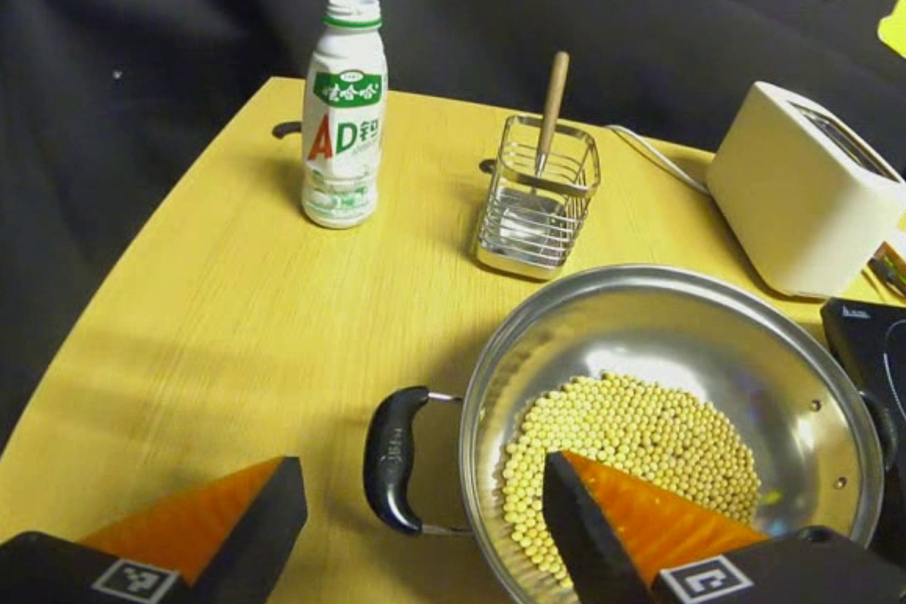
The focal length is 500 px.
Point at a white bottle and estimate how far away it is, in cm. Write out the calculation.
Position in the image: (341, 116)
Endpoints: (305, 107), (383, 115)
Size in pixels = sqrt((383 - 305)**2 + (115 - 107)**2) = 78 px
Real size ~ 5.7 cm
Distance = focal length * real size / size in pixels = 500 * 5.7 / 78 = 36.5 cm
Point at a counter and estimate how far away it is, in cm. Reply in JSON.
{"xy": [237, 321], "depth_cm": 31.4}
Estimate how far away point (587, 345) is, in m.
0.31
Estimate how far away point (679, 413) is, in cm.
29.5
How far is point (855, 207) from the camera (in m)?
0.32
